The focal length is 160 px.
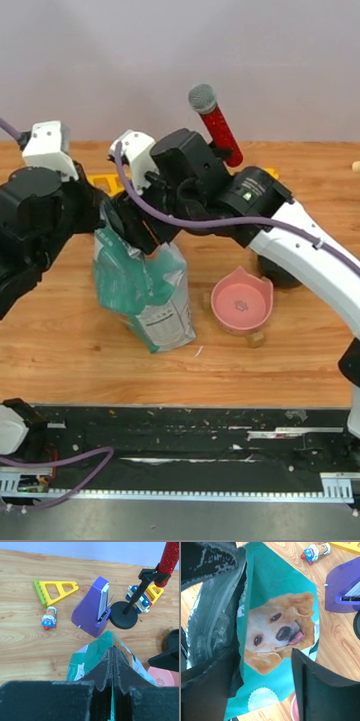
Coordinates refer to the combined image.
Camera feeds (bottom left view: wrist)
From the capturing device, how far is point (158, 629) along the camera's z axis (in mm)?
582

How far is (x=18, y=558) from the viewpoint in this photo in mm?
612

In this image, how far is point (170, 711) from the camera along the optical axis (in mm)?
29

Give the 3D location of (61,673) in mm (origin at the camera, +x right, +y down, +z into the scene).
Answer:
(-80, 121, 484)

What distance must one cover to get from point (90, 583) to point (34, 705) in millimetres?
615

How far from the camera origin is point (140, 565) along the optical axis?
0.692m

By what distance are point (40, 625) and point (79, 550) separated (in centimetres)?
32.1

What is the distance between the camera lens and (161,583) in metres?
0.413

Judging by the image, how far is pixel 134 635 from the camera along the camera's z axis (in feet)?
1.834

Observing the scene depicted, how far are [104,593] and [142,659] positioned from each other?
27.1cm

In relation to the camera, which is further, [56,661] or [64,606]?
[64,606]

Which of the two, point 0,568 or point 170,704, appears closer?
point 170,704

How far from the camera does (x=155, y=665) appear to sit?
0.202 metres

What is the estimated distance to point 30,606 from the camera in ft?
1.803

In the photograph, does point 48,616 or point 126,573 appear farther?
point 126,573

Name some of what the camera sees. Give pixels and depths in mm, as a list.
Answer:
- black cup (176, 638): 547 mm
- purple metronome (93, 609): 431 mm
- yellow triangle toy (56, 590): 582 mm
- toy car (143, 606): 567 mm

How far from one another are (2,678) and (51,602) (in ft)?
0.844

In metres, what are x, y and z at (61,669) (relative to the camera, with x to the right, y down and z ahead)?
(-0.078, 0.112, 0.488)
